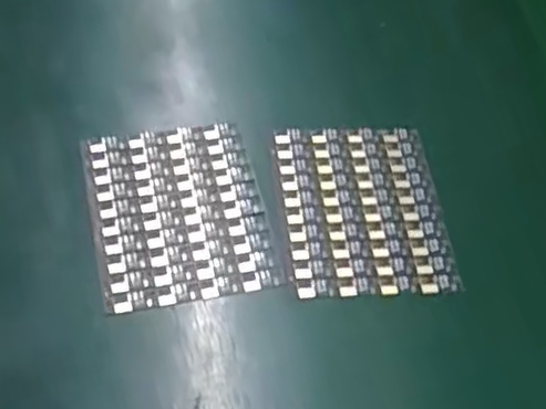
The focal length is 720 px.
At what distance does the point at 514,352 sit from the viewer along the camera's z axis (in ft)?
1.629

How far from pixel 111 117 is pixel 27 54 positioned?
2.54 inches

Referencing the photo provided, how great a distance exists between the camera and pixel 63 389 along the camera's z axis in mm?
298

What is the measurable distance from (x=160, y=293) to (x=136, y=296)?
11 mm

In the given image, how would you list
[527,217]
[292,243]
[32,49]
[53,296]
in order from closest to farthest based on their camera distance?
[53,296] → [292,243] → [32,49] → [527,217]

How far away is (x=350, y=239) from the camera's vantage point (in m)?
0.357

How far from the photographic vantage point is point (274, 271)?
13.45 inches

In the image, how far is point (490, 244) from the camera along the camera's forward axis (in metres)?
0.490

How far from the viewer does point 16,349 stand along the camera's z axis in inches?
11.97

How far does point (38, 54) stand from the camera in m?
0.392

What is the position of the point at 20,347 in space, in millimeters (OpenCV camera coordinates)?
(-108, 61, 305)

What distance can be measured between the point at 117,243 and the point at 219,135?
8.2cm

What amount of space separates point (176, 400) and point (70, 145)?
5.53 inches

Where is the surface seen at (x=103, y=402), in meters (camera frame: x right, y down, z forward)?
(-0.070, 0.082, 0.298)

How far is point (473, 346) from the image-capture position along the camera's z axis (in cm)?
49.9

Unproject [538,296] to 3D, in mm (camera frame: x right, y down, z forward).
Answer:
(177, 62, 492)

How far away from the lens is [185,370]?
311 mm

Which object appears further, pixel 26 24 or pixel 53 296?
pixel 26 24

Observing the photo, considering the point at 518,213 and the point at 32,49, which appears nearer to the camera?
the point at 32,49

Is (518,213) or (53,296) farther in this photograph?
(518,213)

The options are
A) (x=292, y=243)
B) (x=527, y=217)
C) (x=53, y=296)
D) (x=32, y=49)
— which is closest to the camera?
(x=53, y=296)

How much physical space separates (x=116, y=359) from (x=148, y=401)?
0.024 m

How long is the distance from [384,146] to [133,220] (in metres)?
0.140
